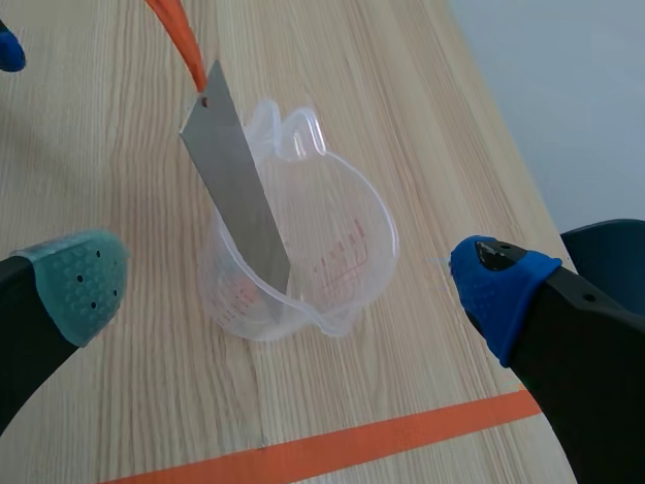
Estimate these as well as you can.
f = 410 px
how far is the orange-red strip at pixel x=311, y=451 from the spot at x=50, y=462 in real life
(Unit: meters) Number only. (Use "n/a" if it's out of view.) 0.126
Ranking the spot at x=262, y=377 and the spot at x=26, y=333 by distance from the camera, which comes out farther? spot at x=262, y=377
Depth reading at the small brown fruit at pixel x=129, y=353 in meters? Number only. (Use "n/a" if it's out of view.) n/a
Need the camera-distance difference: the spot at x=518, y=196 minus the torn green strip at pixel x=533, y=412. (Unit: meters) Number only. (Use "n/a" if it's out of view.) n/a
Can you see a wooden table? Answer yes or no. Yes.
